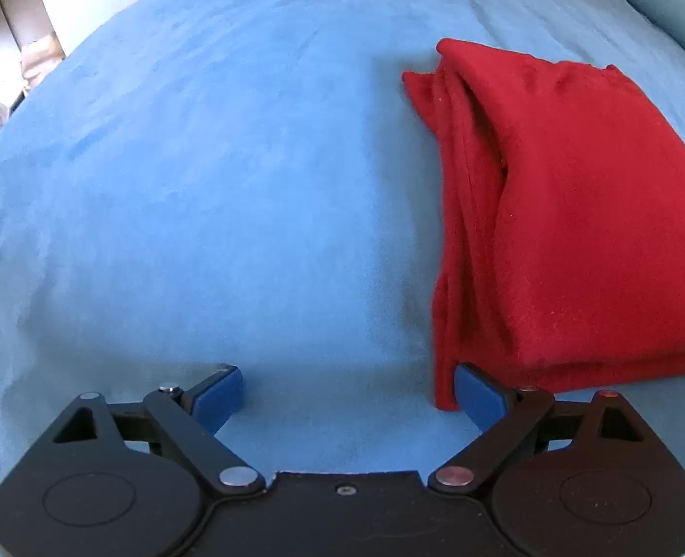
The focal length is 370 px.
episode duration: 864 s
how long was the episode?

The episode lasted 864 s.

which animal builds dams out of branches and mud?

the beaver

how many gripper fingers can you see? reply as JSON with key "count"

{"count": 2}

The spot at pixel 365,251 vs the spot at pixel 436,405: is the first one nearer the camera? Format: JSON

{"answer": false}

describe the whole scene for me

A folded red cloth sits on the right side of a soft blue fabric surface. A black two-fingered gripper with blue pads reaches in from the bottom edge, with its right finger next to the cloth. The left side of the surface is mostly empty.

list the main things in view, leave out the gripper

folded red cloth, blue fabric surface

